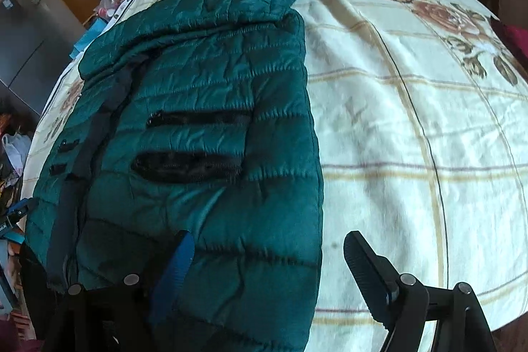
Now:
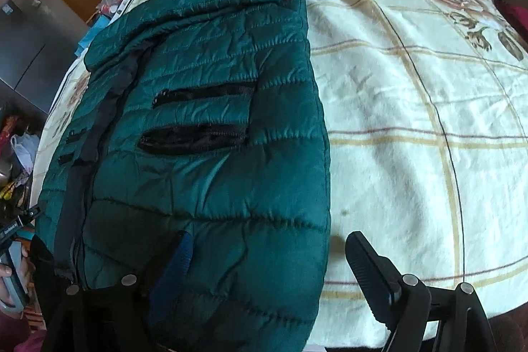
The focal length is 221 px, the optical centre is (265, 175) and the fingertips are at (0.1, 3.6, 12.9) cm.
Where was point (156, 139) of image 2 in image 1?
[150, 163]
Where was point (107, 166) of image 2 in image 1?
[101, 185]
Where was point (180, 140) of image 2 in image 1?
[175, 166]
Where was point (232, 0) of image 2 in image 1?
[230, 19]
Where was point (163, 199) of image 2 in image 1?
[158, 226]
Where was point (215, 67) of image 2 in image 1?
[211, 91]
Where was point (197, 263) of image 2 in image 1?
[193, 292]
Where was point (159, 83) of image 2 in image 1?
[154, 102]
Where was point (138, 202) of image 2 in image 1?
[133, 226]
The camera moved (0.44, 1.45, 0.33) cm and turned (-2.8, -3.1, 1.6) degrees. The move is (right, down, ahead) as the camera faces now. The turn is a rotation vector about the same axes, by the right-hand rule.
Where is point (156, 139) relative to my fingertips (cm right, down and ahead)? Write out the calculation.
Same point in image 1: (150, 163)
Lens distortion: too large to triangulate
Depth ≈ 16.6 cm
Right of the camera ≈ -9.1 cm
Down from the camera ≈ -2.9 cm
Offset = (right, down, depth) − fingertips = (-9.1, -2.9, 16.6) − (0.1, 3.6, 12.9) = (-9.2, -6.5, 3.7) cm
Between the fingers? no
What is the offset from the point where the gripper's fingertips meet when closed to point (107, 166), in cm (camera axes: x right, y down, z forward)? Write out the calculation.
Same point in image 1: (101, 185)
Lens distortion: too large to triangulate
Depth ≈ 17.3 cm
Right of the camera ≈ -15.2 cm
Down from the camera ≈ -0.8 cm
Offset = (right, down, depth) − fingertips = (-15.2, -0.8, 17.3) − (0.1, 3.6, 12.9) = (-15.3, -4.4, 4.4) cm
Between the fingers? no
